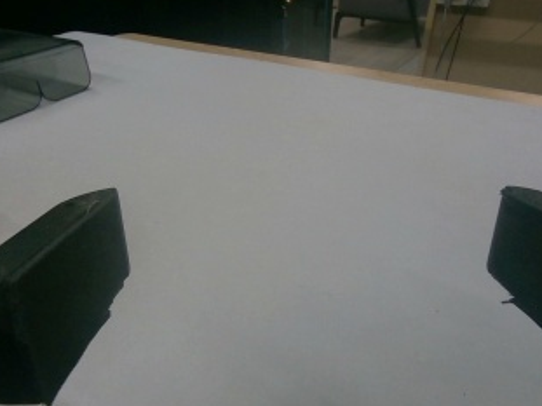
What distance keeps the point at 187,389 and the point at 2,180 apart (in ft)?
0.74

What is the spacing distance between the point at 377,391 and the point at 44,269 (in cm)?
12.4

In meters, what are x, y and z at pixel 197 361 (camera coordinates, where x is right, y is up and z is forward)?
(-0.030, -0.064, 0.154)

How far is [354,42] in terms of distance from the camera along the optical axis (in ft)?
10.36

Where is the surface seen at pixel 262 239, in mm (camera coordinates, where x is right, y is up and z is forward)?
(-5, -20, 213)

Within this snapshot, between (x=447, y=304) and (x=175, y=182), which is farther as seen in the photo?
(x=175, y=182)

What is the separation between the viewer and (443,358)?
0.15 metres

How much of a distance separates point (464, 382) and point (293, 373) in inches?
2.54

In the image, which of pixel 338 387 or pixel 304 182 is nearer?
pixel 338 387

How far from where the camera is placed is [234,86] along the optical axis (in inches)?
16.69

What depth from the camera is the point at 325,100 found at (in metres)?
0.38

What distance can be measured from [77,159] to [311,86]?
248 millimetres

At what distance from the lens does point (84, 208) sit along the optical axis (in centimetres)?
7.6

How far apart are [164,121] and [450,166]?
0.25 metres

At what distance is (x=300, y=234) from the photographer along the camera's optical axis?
0.21 meters

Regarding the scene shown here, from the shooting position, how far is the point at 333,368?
14.8 cm

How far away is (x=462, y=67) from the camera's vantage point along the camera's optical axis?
1373 millimetres

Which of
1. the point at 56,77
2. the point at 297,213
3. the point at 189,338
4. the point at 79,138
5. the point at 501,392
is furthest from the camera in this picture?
the point at 56,77

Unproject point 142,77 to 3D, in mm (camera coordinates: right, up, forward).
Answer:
(-155, 151, 458)

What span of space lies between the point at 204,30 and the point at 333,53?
1901 millimetres

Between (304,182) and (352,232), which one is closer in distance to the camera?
(352,232)

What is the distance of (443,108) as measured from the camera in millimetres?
353

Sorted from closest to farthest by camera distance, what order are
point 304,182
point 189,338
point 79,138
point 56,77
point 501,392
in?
point 501,392, point 189,338, point 304,182, point 79,138, point 56,77
